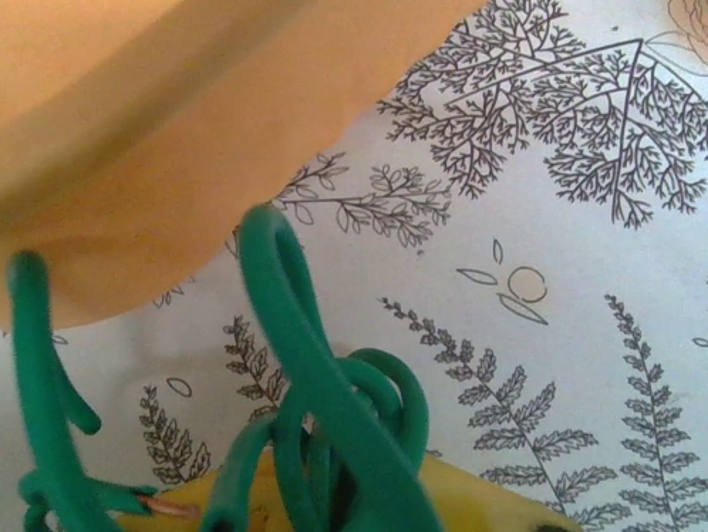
How much distance separates the camera from pixel (80, 317)? (in cm) 8.9cm.
Pixel (88, 7): how much farther than pixel (533, 471)? (in cm) 2.5cm.
So how far away from us is pixel (674, 228) in this picture? (in cm) 11.4cm.
How far does the camera sit from pixel (300, 490)? (in cm) 7.2cm.
